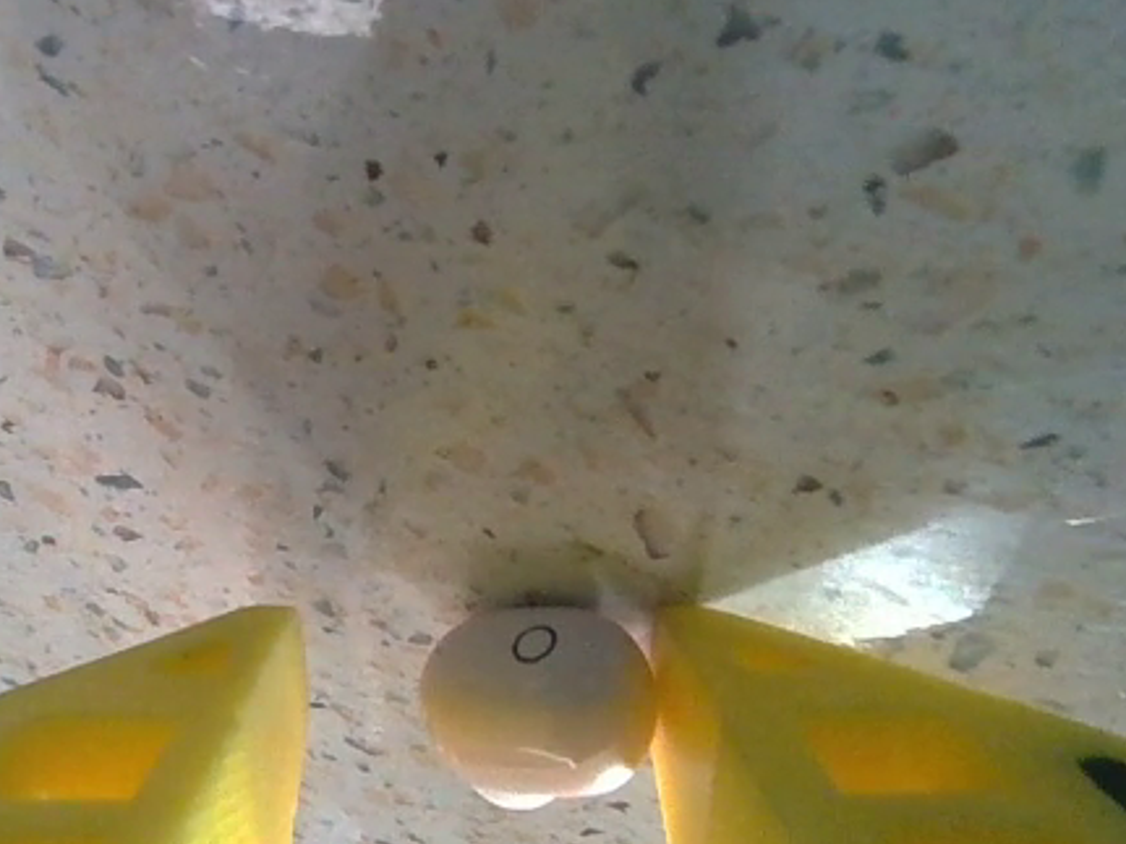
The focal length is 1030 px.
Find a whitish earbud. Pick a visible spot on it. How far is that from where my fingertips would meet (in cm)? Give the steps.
Where the fingertips would meet: pixel (476, 657), depth ~ 9.3 cm
Whitish earbud: pixel (536, 691), depth ~ 8.4 cm
Forward = object depth - fingertip depth = 8.4 - 9.3 = -0.9 cm
Right of the fingertips ~ 0.5 cm
Down from the fingertips ~ -0.1 cm
Straight-line distance = sqrt(forward**2 + right**2 + down**2) = sqrt((-0.9)**2 + 0.5**2 + (-0.1)**2) = 1.0 cm
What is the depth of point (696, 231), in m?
0.065
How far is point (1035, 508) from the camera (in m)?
0.070
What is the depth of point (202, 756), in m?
0.064
